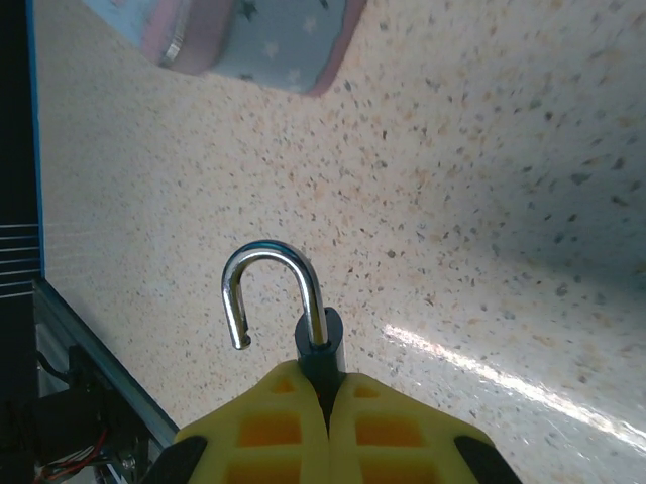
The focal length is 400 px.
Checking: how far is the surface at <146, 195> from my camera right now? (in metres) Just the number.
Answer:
0.312
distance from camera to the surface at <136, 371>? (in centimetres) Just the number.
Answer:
35.9
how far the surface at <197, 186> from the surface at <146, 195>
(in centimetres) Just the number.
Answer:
7.8
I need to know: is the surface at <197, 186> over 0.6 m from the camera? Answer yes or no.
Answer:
No
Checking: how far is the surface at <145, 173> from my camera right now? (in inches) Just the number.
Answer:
12.2
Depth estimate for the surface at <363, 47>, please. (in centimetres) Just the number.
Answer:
16.2
